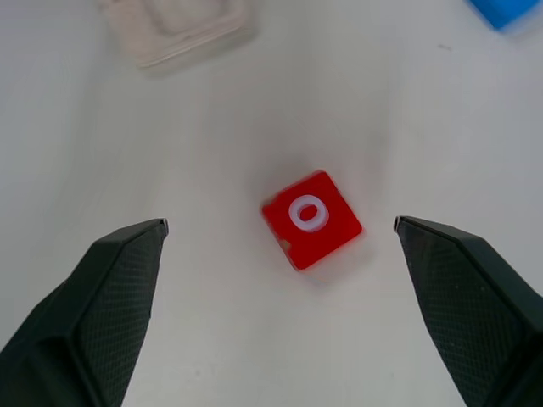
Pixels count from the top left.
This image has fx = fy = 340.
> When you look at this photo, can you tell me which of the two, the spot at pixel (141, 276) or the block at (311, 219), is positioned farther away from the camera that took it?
the block at (311, 219)
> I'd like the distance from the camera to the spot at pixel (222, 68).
17.5 cm
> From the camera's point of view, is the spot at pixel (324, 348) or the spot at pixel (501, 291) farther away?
the spot at pixel (324, 348)
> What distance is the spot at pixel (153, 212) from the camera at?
16.1 cm
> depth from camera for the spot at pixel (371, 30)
18.0 cm
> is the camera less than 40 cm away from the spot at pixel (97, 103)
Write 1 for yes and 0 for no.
1
